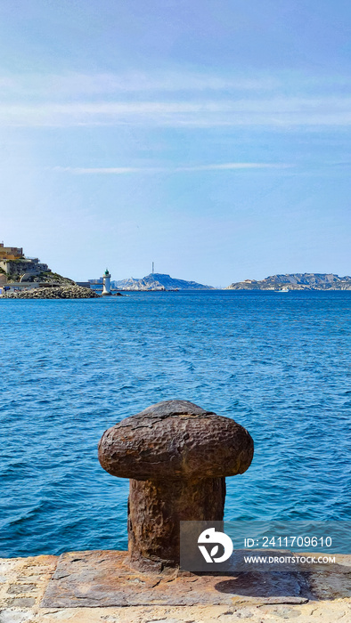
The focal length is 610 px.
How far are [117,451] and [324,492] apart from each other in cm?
636

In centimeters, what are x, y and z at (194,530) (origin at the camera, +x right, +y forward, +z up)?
(11, 358, -129)

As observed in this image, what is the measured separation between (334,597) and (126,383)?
16.7 meters

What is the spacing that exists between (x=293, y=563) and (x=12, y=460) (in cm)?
775

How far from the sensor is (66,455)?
10812 mm

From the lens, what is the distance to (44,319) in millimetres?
63844

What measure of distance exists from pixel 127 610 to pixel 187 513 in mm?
673

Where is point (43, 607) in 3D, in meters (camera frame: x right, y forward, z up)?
(-0.68, 3.12, -1.52)

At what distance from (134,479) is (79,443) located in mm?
8363

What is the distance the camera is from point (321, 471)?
9.98m

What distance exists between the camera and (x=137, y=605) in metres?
3.10

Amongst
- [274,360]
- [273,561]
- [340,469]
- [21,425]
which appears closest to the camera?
[273,561]

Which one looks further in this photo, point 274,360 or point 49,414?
point 274,360

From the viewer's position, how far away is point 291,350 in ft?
106

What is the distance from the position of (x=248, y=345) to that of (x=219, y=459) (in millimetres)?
31996

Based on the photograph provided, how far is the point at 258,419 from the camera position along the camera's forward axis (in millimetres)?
13922

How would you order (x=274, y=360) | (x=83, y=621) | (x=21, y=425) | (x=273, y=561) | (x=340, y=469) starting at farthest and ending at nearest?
(x=274, y=360)
(x=21, y=425)
(x=340, y=469)
(x=273, y=561)
(x=83, y=621)

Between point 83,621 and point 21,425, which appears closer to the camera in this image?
point 83,621

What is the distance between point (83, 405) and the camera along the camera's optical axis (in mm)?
15641

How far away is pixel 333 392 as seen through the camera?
18.1 meters

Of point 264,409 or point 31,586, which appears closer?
point 31,586

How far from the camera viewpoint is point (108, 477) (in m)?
9.70

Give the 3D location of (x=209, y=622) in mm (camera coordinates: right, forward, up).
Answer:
(164, 2914, -1492)
